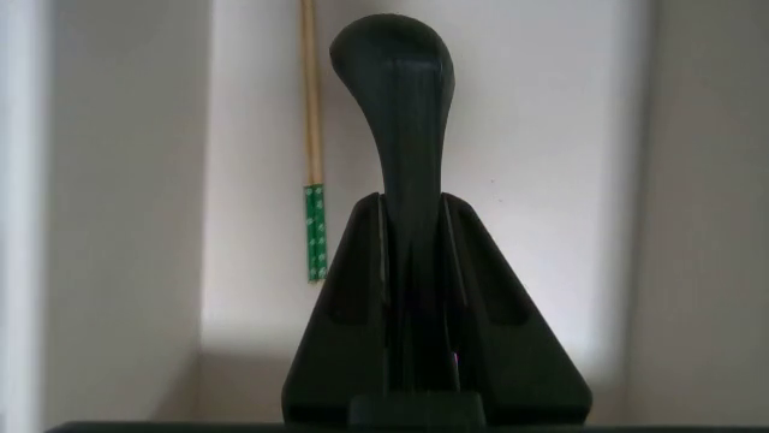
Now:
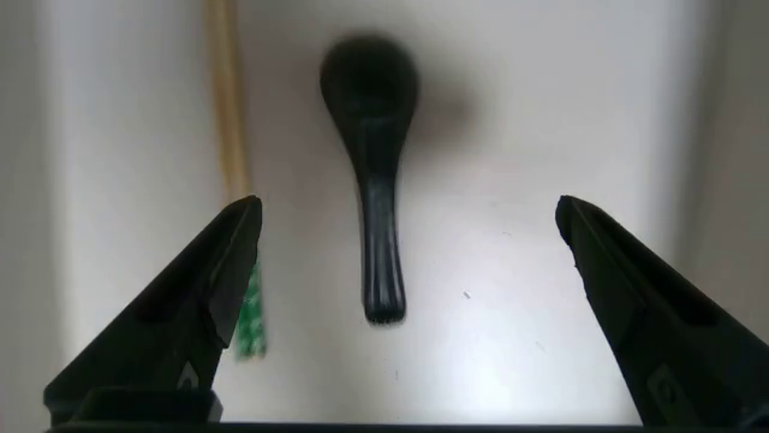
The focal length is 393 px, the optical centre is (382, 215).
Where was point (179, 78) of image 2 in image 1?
[282, 98]
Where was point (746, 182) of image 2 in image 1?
[668, 162]
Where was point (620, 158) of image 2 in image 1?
[583, 149]
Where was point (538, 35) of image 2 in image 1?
[519, 66]
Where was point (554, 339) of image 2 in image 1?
[537, 285]
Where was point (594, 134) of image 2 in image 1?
[562, 132]
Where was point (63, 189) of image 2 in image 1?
[208, 166]
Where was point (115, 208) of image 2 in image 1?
[238, 179]
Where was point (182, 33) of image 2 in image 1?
[286, 70]
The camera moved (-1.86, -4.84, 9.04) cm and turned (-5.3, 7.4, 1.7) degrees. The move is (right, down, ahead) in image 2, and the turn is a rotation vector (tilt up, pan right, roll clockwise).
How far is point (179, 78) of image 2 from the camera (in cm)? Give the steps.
Same point in image 1: (282, 98)
Lens distortion: small
Without the rotation = (282, 98) rotated by (5.3, -7.4, -1.7) degrees = (217, 55)
Parallax in x = 217 − 179 = 38 px
Pixels from centre = 217 − 382 = -165 px
Depth = (focal length × move right − pixels from centre × move ahead) / parallax = (393 × (-1.86) − (-165) × 9.04) / 38 = (-730.98 − (-1491.6)) / 38 = 760.62 / 38 = 20.0 cm
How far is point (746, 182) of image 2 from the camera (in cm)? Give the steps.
Same point in image 1: (668, 162)
Lens distortion: small
Without the rotation = (668, 162) rotated by (5.3, -7.4, -1.7) degrees = (599, 123)
Parallax in x = 599 − 746 = -147 px
Pixels from centre = 599 − 382 = 217 px
Depth = (focal length × move right − pixels from centre × move ahead) / parallax = (393 × (-1.86) − 217 × 9.04) / (-147) = (-730.98 − 1961.68) / (-147) = -2692.66 / (-147) = 18.3 cm
